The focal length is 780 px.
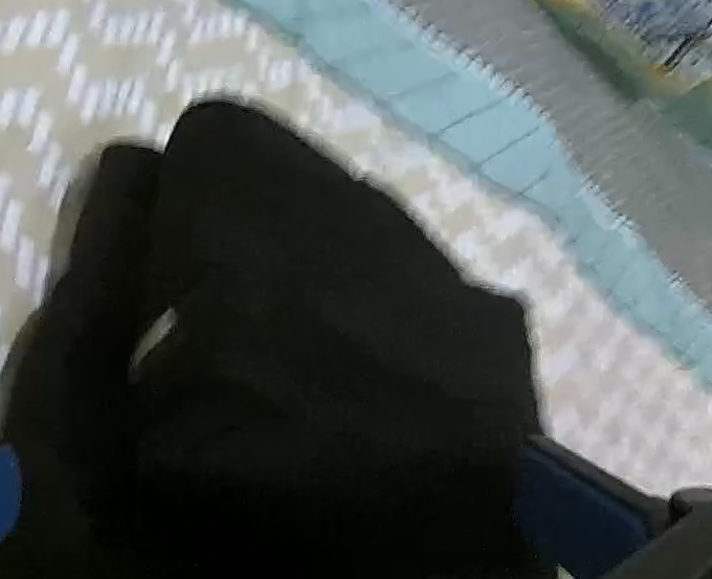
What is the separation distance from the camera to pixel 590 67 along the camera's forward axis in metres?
0.606

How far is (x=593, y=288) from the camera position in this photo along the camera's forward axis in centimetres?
49.2

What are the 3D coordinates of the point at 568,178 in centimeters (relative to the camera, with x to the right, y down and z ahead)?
(14.0, -7.1, 49.6)

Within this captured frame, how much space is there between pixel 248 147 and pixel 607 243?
0.402 metres

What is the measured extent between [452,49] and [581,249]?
6.08 inches

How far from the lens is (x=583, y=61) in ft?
1.956

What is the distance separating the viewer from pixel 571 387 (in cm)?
40.6

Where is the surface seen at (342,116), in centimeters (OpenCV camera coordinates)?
(-0.5, -7.7, 34.4)

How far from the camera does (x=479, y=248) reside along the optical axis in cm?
38.7

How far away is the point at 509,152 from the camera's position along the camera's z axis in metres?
0.441

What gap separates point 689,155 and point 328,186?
2.296 feet

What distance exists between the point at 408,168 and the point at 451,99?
75 mm

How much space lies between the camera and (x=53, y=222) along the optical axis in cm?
20.8

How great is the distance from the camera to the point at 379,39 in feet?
1.283

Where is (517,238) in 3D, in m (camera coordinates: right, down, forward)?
(0.087, -0.027, 0.416)

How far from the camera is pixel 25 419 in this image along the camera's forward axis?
0.171 meters

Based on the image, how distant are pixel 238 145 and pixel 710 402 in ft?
1.817
